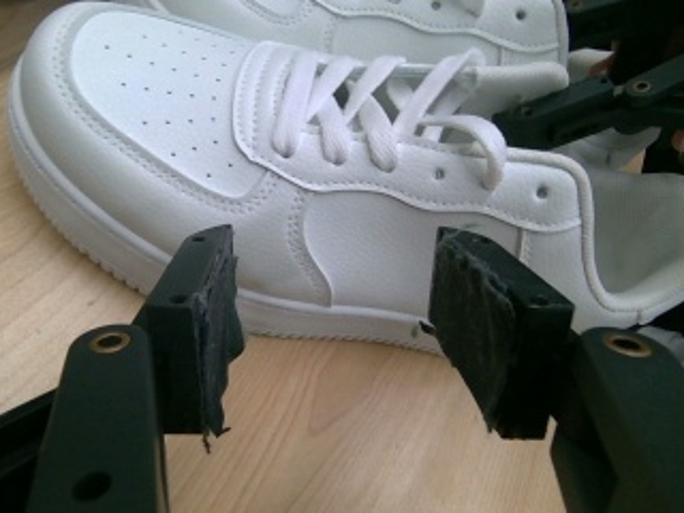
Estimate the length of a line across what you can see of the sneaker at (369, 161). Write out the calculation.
Physical size ~ 10.5 cm
Edges: (346, 336), (383, 58)
Size in the image = sqrt((383 - 346)**2 + (336 - 58)**2) = 280 px
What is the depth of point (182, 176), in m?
0.15
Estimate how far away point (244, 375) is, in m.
0.18
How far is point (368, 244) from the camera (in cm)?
16.2
